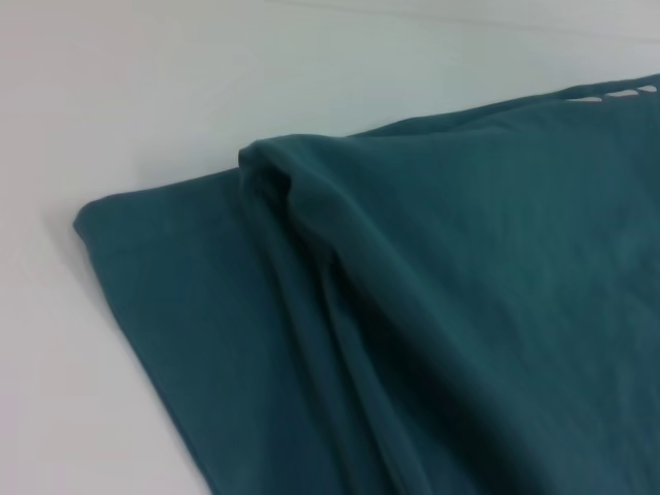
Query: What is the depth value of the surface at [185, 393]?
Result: 21.7 centimetres
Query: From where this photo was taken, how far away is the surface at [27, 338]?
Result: 21.2 centimetres
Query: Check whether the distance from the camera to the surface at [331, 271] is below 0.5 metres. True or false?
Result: true
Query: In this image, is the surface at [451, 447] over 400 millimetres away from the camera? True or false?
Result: false
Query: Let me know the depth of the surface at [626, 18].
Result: 51.2 centimetres
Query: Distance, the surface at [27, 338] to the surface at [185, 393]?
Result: 5.5 centimetres
